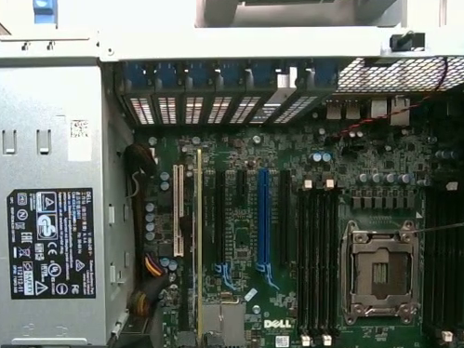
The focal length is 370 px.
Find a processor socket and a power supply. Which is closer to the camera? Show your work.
Processor socket: at (379, 273), depth ≈ 35.6 cm
Power supply: at (51, 242), depth ≈ 21.2 cm
Comparison: 21.2 < 35.6
Closer: power supply
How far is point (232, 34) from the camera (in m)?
0.201
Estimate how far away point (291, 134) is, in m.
0.353
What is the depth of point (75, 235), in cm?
21.2
